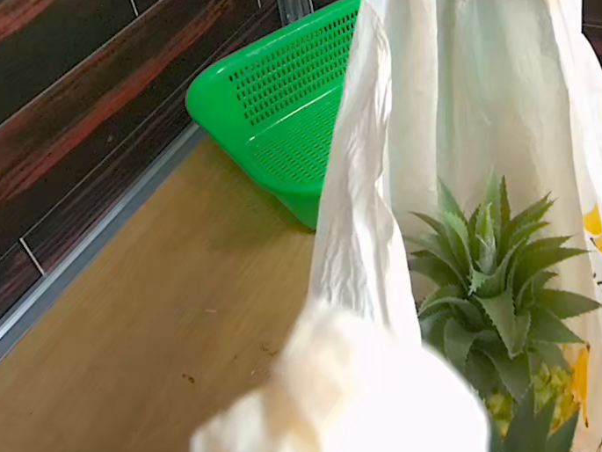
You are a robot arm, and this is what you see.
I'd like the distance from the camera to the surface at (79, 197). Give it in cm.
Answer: 71.1 centimeters
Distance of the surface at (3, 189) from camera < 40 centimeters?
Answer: nope
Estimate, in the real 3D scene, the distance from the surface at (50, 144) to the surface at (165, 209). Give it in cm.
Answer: 12.9 centimeters
